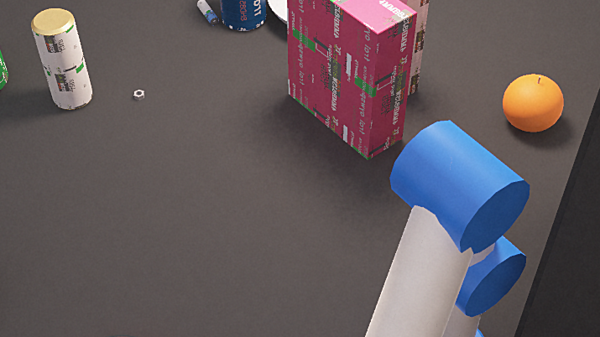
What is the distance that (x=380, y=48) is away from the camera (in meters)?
0.94

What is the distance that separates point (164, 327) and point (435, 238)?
1.288 ft

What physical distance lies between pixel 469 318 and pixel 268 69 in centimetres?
54.2

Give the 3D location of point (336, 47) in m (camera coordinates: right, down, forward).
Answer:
(0.042, -0.142, 1.001)

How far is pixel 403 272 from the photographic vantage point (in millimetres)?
632

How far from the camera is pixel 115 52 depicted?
1216 millimetres

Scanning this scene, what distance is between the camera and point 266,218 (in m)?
1.01

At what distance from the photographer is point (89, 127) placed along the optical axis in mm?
1112

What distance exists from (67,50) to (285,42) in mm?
320

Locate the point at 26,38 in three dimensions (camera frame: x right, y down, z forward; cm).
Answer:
(-40.1, -19.1, 123.9)

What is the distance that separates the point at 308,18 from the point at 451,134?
0.43 metres

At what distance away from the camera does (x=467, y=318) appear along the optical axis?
0.76 m

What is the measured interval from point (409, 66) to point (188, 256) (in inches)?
13.36

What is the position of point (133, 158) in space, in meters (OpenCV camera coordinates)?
(-0.212, -0.013, 1.075)

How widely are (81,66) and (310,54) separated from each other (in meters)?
0.30

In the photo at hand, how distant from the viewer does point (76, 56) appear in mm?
1080

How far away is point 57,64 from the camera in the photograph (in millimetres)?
1071

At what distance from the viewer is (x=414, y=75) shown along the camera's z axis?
1.13 metres
